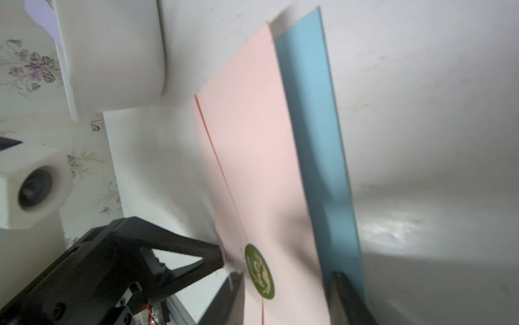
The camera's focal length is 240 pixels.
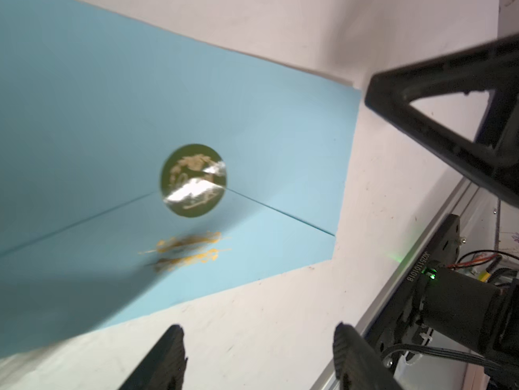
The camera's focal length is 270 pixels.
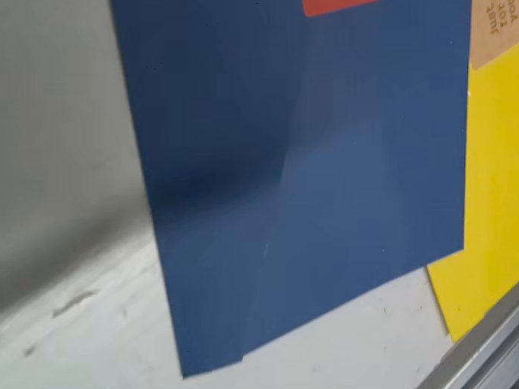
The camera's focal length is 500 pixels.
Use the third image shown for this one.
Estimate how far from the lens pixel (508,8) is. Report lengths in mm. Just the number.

171

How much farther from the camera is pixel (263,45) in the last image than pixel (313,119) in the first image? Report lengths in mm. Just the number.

48

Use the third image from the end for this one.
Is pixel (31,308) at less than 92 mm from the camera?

no

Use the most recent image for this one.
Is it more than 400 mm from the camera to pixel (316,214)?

no

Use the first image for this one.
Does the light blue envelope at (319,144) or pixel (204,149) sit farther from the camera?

pixel (204,149)

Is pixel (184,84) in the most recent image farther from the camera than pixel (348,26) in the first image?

yes

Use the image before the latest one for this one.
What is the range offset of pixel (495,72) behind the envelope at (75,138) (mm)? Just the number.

21

